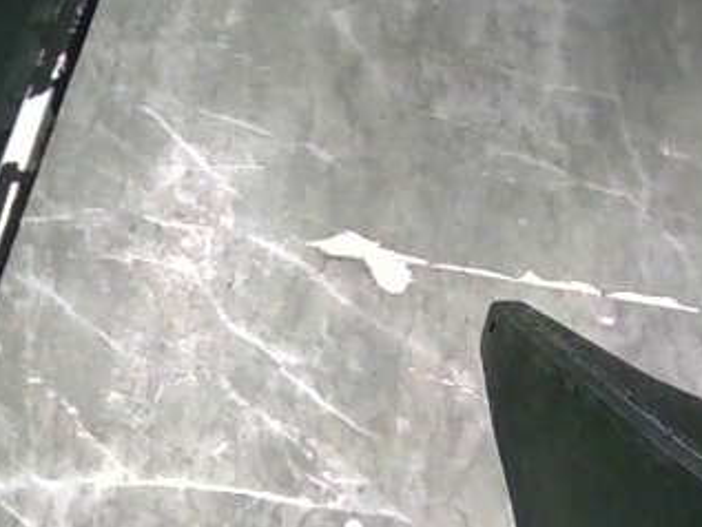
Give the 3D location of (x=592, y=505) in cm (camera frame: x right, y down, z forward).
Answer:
(2.5, 2.5, 10.7)

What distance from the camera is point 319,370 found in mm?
298

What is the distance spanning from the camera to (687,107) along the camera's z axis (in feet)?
1.04

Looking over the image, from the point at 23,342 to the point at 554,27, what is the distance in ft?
0.68

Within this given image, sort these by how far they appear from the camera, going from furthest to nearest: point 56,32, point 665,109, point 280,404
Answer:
point 56,32 > point 665,109 > point 280,404

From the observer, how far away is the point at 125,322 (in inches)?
12.13

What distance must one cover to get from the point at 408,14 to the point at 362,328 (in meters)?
0.11

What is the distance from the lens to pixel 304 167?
0.32 m

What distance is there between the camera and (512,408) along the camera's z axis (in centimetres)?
13.8

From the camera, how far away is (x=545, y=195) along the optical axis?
1.018ft

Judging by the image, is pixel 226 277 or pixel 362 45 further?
pixel 362 45

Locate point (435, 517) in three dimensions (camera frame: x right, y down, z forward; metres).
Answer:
(0.023, 0.071, 0.281)

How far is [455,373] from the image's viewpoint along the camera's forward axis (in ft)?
0.96

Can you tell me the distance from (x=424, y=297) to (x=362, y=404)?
0.125ft

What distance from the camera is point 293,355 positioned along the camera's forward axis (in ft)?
0.98

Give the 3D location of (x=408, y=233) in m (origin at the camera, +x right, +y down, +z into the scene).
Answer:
(0.017, -0.010, 0.310)

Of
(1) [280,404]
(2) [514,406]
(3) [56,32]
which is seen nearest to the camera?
(2) [514,406]

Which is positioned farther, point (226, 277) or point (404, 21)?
point (404, 21)

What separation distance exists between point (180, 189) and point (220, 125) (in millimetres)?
27

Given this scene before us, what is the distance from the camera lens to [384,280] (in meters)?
0.30

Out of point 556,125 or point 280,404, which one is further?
point 556,125

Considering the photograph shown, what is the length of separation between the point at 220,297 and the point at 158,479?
0.195ft

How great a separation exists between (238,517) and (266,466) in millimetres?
17
